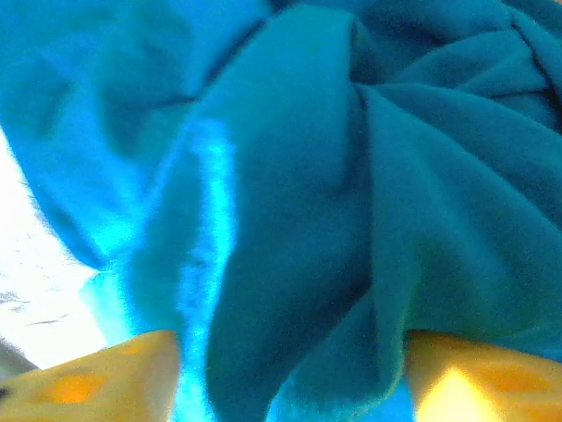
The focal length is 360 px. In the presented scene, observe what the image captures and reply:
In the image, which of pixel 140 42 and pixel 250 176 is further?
pixel 140 42

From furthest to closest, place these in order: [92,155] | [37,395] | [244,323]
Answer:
[92,155] → [244,323] → [37,395]

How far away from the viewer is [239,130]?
0.282 feet

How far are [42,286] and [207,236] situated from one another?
0.210 m

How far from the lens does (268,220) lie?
0.087 metres

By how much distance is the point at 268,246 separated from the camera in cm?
8.7

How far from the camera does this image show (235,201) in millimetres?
85

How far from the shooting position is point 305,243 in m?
0.086

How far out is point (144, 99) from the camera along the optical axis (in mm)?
120

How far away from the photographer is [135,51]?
0.392 ft

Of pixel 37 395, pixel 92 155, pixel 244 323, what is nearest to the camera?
pixel 37 395

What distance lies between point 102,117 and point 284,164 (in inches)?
2.58

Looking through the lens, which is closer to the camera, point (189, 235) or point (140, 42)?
point (189, 235)

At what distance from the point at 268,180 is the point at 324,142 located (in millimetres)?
17

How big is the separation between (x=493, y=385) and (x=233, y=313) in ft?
0.179

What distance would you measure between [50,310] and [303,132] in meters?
0.239

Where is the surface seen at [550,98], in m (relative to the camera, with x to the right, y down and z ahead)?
(0.089, -0.037, 0.116)

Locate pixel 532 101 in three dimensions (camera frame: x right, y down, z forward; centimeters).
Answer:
(8.3, -3.6, 11.6)

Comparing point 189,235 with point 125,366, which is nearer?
point 125,366

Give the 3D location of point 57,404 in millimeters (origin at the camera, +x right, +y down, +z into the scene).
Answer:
(-38, 33, 61)

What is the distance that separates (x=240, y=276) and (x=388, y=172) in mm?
42

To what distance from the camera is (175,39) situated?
122 millimetres

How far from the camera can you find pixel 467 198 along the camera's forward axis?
0.080 meters
